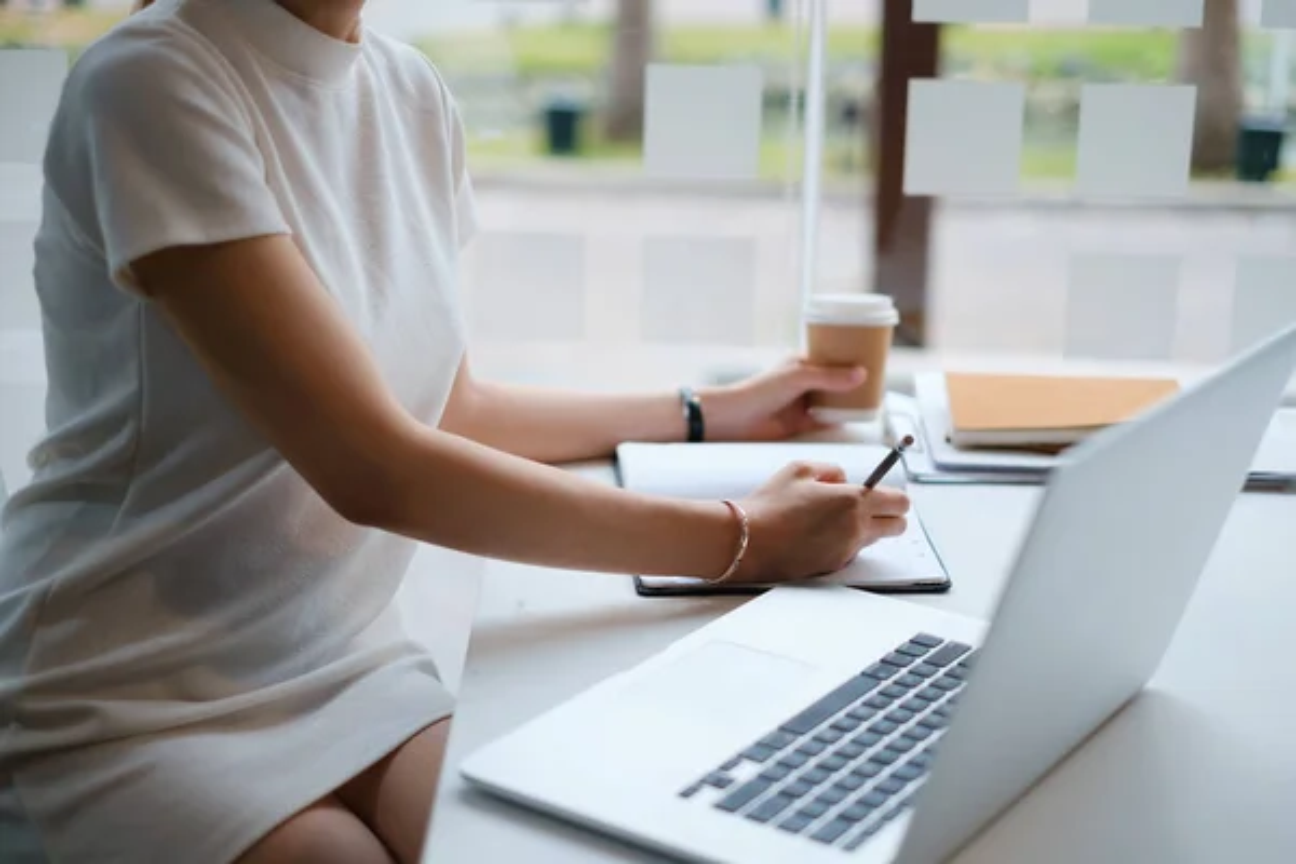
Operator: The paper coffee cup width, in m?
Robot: 0.07 metres
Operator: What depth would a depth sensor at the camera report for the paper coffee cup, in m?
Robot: 2.16 metres
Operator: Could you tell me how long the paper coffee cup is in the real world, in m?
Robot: 0.11 metres
